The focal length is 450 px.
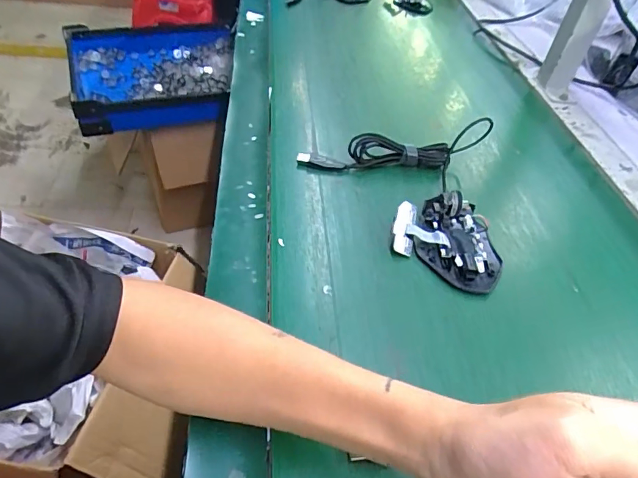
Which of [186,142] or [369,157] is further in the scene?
[186,142]

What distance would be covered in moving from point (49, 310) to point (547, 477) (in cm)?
24.8

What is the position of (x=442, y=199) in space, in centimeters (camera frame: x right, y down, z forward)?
(12.2, -3.9, 45.3)

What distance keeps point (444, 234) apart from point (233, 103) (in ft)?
1.063

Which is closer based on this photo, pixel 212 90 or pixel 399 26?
pixel 399 26

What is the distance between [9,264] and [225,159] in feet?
0.910

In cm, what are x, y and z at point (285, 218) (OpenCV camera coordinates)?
(-3.3, -2.0, 44.1)

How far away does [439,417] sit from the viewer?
0.211m

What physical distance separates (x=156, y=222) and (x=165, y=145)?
49.9 cm

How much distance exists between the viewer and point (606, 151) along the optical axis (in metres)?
0.584

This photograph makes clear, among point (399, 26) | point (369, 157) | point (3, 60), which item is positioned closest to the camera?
point (369, 157)

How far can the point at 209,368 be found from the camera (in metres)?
0.256

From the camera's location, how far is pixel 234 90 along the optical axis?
0.599 meters

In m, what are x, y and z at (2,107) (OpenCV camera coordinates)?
(-1.206, -0.501, 1.706)

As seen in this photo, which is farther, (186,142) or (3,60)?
(3,60)

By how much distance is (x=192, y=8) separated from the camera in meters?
1.434

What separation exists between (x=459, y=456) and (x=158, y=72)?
1.289 meters

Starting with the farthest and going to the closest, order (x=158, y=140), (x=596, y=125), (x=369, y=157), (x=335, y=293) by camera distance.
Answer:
(x=158, y=140)
(x=596, y=125)
(x=369, y=157)
(x=335, y=293)

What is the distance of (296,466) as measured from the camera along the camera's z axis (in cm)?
27.8

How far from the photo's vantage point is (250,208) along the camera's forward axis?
43.8 centimetres

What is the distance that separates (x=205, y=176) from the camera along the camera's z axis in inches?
47.59

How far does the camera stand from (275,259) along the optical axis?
405 mm

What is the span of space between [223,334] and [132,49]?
1288mm
